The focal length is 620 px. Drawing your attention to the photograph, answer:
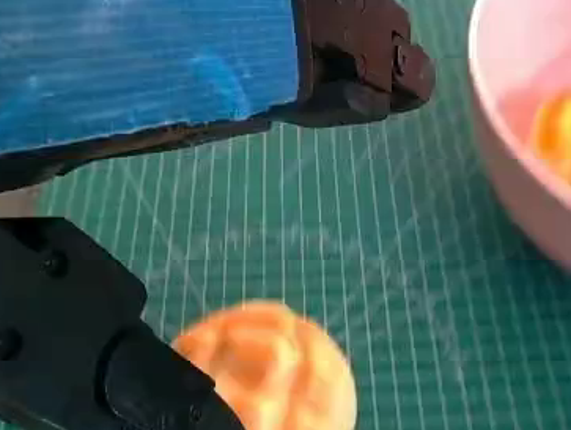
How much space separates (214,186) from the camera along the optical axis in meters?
0.334

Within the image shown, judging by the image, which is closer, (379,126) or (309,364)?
(309,364)

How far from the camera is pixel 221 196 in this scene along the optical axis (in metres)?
0.331

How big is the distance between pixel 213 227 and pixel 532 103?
0.174 meters

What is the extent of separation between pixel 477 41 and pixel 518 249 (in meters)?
0.111

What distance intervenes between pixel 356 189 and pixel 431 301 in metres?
0.072

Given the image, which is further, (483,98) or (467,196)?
(467,196)

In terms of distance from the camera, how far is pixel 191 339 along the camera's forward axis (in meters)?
0.244

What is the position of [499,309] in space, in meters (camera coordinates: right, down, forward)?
(0.099, 0.044, 0.282)

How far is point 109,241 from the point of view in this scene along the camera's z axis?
32.1 centimetres

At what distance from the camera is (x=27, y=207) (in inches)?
13.28

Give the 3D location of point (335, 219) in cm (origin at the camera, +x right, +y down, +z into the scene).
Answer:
(2.6, 0.2, 31.6)

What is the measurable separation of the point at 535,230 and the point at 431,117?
0.411ft

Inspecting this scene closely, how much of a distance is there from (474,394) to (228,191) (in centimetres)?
15.9

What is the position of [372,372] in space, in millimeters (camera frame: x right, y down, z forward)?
(38, 70, 272)

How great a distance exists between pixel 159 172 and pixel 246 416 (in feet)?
0.540

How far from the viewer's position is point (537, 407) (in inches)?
10.14

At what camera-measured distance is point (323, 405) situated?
0.232 m

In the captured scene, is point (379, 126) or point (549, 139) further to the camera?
point (379, 126)

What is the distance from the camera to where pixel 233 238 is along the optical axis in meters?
0.316

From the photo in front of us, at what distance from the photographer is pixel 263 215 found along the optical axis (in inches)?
12.68
